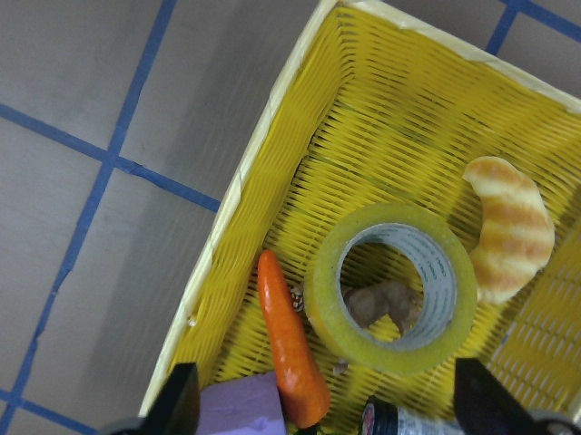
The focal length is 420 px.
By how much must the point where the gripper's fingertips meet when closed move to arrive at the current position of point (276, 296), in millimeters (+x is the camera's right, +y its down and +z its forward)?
(-24, 0, 155)

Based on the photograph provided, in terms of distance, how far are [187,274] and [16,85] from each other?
0.650ft

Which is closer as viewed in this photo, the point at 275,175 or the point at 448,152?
the point at 275,175

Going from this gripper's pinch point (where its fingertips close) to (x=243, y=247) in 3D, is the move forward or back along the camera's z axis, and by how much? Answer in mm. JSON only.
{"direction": "forward", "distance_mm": 143}

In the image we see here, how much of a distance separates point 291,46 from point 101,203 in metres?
0.20

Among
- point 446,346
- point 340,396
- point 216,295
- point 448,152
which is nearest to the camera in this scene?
point 446,346

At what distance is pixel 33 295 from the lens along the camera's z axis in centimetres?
35.6

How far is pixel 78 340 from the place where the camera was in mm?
362

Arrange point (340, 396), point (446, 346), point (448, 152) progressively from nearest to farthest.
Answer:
point (446, 346) → point (448, 152) → point (340, 396)

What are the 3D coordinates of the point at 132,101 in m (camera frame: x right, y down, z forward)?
(-0.124, -0.091, 0.327)

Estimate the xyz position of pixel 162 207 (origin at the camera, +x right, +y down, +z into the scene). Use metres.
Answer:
(-0.105, -0.009, 0.341)

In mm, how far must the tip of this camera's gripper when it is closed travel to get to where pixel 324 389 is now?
183

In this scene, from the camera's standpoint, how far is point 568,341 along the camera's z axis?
0.29m

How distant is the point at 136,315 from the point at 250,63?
22.7cm

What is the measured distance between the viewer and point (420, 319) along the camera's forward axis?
31.0 centimetres

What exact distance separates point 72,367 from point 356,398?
9.75 inches

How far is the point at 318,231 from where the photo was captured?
0.33 m

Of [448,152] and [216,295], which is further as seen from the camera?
[448,152]

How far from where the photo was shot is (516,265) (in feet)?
0.97

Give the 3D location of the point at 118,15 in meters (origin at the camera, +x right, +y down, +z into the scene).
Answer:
(-0.130, -0.153, 0.316)

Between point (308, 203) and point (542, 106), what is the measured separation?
0.17m

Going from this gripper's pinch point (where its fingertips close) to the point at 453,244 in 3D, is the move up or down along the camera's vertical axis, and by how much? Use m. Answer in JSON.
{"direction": "up", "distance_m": 0.041}

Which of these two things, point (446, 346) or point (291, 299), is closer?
point (446, 346)

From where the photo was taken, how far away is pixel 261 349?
1.132 feet

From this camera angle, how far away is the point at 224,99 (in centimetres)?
32.5

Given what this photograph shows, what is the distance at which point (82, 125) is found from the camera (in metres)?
0.33

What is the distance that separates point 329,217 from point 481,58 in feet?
0.49
